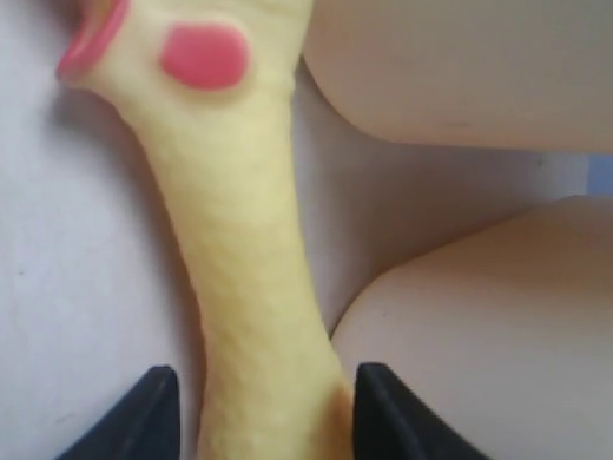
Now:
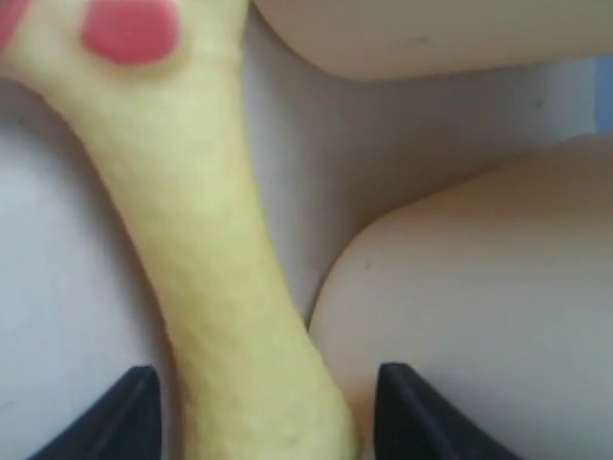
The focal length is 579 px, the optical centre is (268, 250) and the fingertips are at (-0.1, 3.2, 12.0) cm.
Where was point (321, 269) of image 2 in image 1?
[338, 309]
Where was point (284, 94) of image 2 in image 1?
[322, 145]
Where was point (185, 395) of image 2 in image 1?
[216, 388]
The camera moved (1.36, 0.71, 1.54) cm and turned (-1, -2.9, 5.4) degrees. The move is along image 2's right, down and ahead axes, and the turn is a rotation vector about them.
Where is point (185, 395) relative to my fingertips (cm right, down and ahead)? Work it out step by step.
Match in image 1: (216, 388)
Lens distortion: small
With the camera's turn undone = (216, 388) rotated by (1, 2.9, -5.4) degrees = (258, 380)
Disparity in x = 258 - 185 = 73 px
Pixels from centre = 258 - 268 = -10 px
Depth = (focal length * move right - pixels from centre * move ahead) / disparity = (579 * 1.36 - (-10) * 1.54) / 73 = (787.44 - (-15.4)) / 73 = 802.84 / 73 = 11.0 cm
Right of the camera = (x - centre x) * depth / focal length = (185 - 268) * 11.0 / 579 = -1.6 cm
Down from the camera = (y - centre y) * depth / focal length = (395 - 250) * 11.0 / 579 = 2.8 cm
Offset = (right, down, depth) - fingertips = (-1.6, 2.8, 11.0) - (-0.1, 3.2, 12.0) = (-1.5, -0.4, -1.0) cm
Between the fingers? yes
